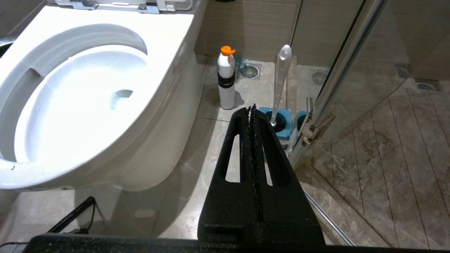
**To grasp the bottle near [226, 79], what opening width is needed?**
61 mm.

